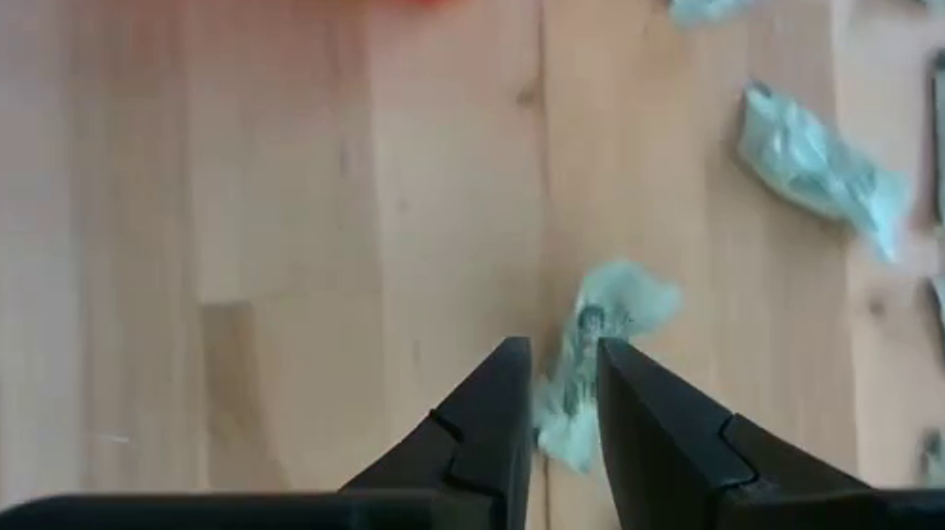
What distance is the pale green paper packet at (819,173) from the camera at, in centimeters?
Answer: ~17.1 cm.
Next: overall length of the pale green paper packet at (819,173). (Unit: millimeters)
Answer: ~57 mm.
